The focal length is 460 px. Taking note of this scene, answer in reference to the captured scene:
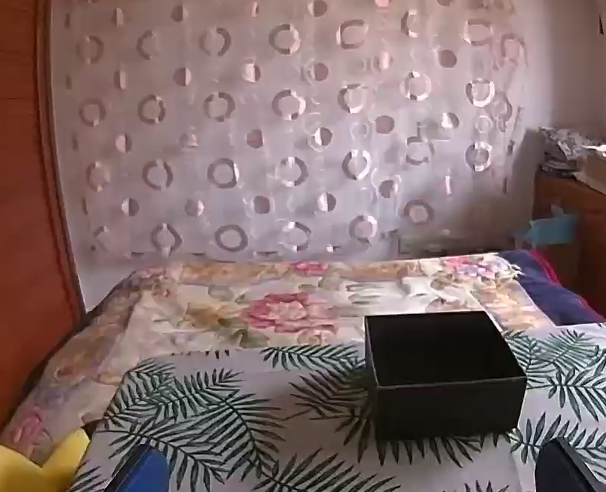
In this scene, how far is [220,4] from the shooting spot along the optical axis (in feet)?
6.313

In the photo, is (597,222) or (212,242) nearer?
(597,222)

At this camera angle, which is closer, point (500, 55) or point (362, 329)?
point (362, 329)

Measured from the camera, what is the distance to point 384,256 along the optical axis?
2290 millimetres

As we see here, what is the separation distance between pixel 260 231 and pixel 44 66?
1335mm

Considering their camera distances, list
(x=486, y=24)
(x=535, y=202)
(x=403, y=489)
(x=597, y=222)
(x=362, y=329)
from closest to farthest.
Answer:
(x=403, y=489), (x=362, y=329), (x=597, y=222), (x=486, y=24), (x=535, y=202)

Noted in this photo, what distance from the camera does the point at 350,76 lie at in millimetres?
2041

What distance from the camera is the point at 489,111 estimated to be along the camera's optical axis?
207.5 centimetres

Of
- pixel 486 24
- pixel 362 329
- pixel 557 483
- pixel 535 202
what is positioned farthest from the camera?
pixel 535 202

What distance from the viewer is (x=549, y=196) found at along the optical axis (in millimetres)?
2056

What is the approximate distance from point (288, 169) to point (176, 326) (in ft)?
3.861

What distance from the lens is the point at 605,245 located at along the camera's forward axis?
163.0 centimetres

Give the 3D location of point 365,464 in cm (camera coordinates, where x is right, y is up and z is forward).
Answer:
(4.7, -17.0, 32.6)

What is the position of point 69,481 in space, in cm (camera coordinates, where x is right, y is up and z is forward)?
(-36.2, -33.1, 55.2)

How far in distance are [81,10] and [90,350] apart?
1.794 metres

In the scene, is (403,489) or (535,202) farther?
(535,202)

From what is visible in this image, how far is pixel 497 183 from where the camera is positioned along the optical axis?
2.170 meters

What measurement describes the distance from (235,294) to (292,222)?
89.4 cm

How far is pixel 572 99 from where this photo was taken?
2.070 metres

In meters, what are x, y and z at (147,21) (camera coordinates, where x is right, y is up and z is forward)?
(-0.759, 1.092, 1.922)

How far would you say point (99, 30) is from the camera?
75.21 inches

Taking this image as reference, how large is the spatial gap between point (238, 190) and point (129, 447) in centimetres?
186.9

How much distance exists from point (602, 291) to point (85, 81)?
2.571m
